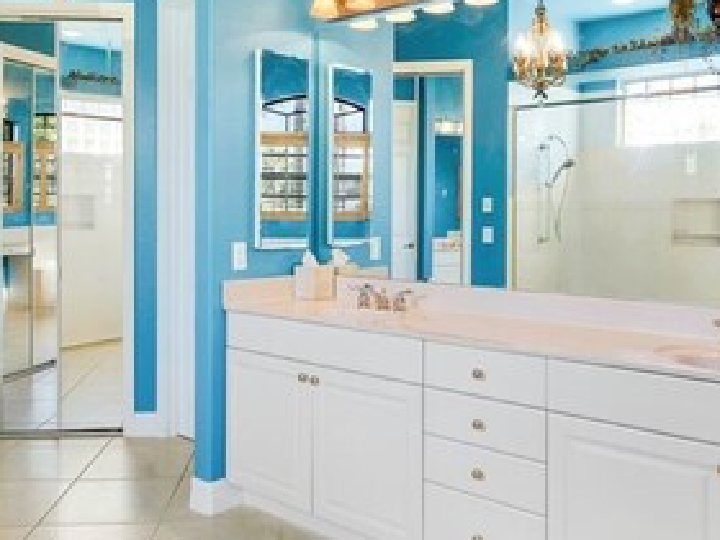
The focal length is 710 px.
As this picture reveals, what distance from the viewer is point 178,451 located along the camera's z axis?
3.93m

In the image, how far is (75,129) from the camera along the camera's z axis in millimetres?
5549

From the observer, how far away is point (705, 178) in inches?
91.1

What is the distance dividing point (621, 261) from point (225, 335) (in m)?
1.66

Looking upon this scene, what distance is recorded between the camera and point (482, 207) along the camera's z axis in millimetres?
2825

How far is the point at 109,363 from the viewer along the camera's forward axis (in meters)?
5.79

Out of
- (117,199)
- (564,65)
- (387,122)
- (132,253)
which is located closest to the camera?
(564,65)

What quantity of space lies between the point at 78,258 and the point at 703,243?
5225 mm

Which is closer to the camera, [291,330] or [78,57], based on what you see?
[291,330]

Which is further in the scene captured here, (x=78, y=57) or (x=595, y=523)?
(x=78, y=57)

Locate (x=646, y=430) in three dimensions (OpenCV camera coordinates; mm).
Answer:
(776, 428, 1941)

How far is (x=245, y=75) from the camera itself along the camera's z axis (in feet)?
10.3

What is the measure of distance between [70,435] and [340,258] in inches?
81.0

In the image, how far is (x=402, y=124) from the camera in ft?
10.2

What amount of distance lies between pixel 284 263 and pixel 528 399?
1.51m

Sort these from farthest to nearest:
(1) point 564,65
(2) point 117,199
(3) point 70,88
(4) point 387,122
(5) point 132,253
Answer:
1. (2) point 117,199
2. (3) point 70,88
3. (5) point 132,253
4. (4) point 387,122
5. (1) point 564,65

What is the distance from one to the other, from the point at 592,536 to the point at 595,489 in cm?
14

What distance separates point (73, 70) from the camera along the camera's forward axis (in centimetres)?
536

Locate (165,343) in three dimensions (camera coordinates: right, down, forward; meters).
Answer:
(-1.11, 0.41, 4.10)

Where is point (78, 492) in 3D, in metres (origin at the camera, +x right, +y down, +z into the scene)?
(-1.30, 1.02, 3.36)

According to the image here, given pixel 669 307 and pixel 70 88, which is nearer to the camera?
pixel 669 307

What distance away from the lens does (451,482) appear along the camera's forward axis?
240cm

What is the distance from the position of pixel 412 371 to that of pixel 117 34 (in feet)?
13.3
